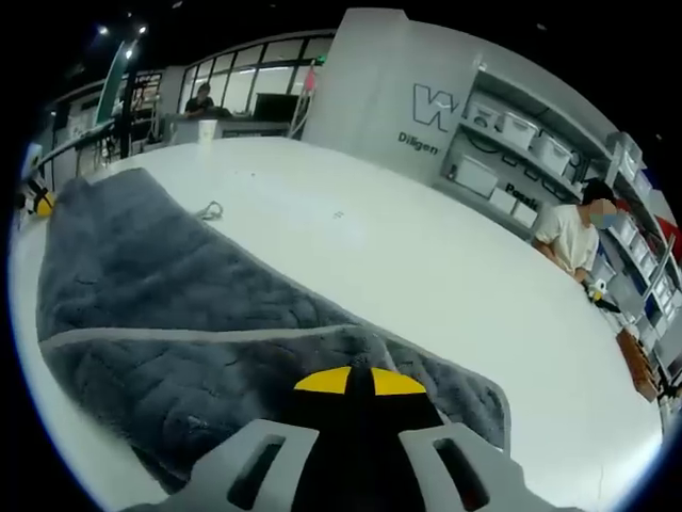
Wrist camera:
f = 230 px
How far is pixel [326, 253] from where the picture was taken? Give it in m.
About 0.238 meters from the camera.
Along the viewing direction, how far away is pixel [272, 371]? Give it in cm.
Estimated at 11.3 centimeters.
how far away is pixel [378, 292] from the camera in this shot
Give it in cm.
It's about 21.0 centimeters away.
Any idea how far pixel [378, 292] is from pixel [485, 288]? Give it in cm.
17.7 centimeters or so.
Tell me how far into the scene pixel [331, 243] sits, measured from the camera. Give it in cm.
It's 25.7 centimeters away.
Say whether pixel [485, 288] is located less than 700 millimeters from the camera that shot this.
yes
